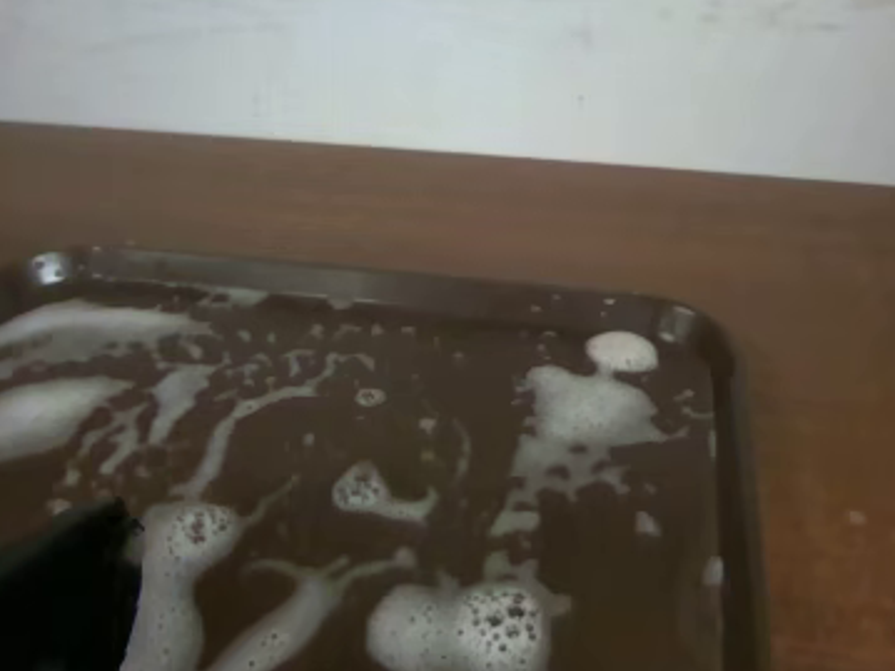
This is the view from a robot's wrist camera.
Q1. Distance of the white foam at [23, 422] from the lens, in cm? No need to be exact.
A1. 36 centimeters

Q2. The gripper needs to line up with the white foam at [23, 422]; what side-to-side move does that take, in cm? No need to be exact.
A2. 23 centimeters left

